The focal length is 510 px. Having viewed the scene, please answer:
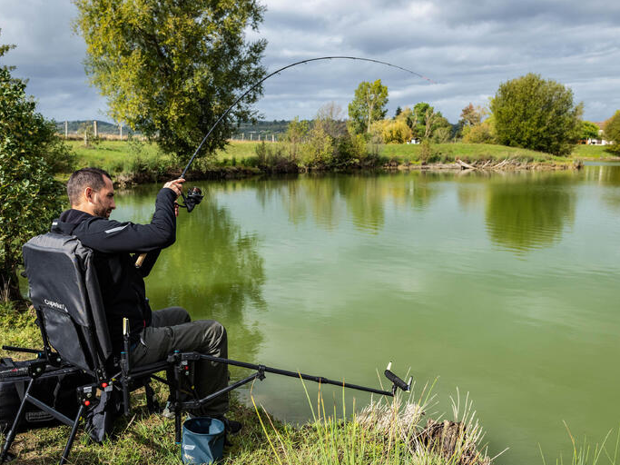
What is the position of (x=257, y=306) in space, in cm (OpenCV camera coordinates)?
(-69, 98, 666)

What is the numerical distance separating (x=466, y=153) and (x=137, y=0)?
113ft

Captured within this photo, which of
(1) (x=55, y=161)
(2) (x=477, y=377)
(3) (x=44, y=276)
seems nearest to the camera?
(3) (x=44, y=276)

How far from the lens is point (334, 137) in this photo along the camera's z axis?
37.7 meters

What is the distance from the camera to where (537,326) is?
234 inches

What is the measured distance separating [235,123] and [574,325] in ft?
74.8

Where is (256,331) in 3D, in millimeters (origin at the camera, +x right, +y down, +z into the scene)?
(-609, 1130, 5741)

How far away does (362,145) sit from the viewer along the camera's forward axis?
40373 millimetres

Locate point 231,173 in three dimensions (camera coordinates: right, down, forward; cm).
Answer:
(-473, -360, 3060)

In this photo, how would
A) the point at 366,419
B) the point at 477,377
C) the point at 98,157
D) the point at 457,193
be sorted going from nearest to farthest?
the point at 366,419, the point at 477,377, the point at 457,193, the point at 98,157

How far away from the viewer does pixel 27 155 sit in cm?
538

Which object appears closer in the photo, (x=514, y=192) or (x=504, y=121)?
(x=514, y=192)

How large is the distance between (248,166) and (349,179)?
6.81 metres

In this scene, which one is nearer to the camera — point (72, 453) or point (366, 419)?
point (72, 453)

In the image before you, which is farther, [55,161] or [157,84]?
[157,84]

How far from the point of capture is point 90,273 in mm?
2475

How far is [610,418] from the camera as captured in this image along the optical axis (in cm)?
400

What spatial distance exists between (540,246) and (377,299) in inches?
204

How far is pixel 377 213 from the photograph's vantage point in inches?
597

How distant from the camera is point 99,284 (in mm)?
2596

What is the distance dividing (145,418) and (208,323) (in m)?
0.85

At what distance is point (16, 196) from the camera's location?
5.05 metres

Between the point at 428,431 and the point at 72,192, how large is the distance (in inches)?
101
